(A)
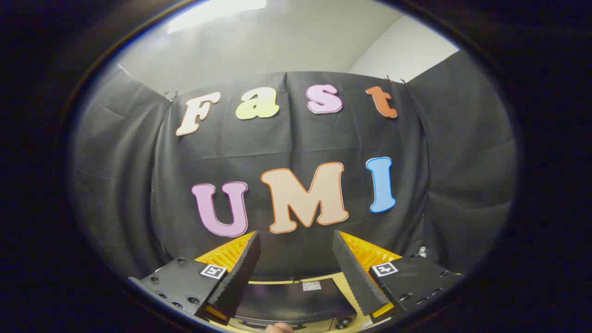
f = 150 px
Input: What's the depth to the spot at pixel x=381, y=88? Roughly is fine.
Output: 82cm
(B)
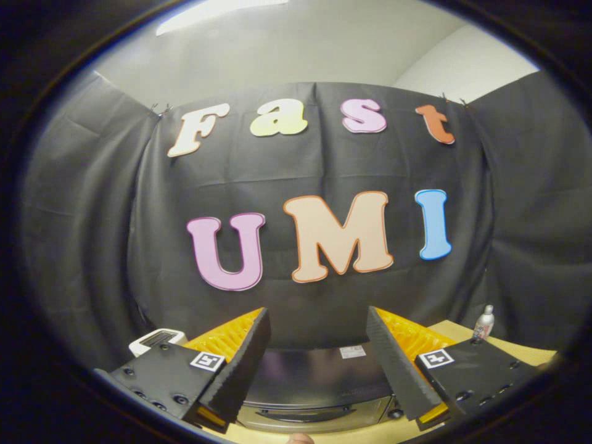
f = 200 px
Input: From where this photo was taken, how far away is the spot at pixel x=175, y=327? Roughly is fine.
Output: 62cm
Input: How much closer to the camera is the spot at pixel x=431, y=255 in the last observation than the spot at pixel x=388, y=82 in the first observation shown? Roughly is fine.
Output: 23cm
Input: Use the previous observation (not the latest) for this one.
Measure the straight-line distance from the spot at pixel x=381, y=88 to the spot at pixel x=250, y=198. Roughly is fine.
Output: 117cm
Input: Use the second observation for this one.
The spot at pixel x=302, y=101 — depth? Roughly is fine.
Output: 76cm
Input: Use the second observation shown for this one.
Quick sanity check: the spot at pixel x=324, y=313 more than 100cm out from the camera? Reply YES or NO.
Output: NO
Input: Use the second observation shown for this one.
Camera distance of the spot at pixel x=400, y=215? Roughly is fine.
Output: 64cm
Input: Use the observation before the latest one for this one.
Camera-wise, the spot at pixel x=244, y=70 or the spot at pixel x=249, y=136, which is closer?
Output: the spot at pixel x=249, y=136
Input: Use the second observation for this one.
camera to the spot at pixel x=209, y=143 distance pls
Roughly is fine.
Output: 74cm
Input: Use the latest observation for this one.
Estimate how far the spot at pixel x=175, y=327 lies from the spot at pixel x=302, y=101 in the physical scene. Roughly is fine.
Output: 125cm
